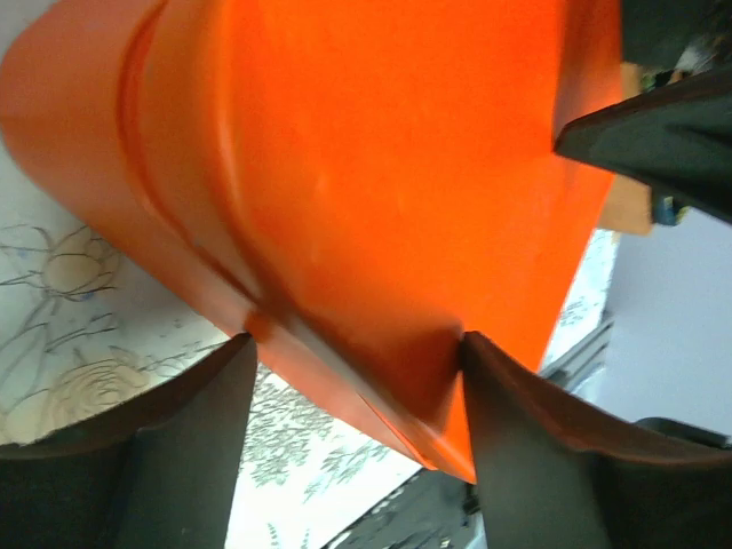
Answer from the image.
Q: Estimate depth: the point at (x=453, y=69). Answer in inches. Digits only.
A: 4.6
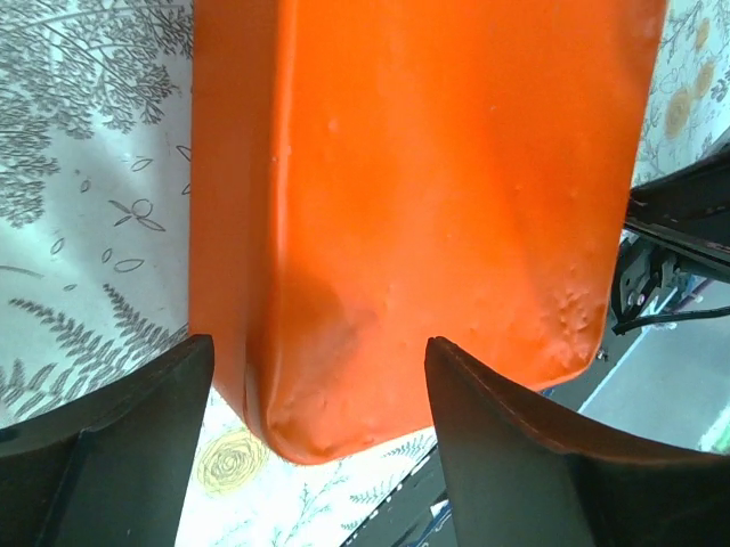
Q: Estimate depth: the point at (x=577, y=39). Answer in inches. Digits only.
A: 7.4
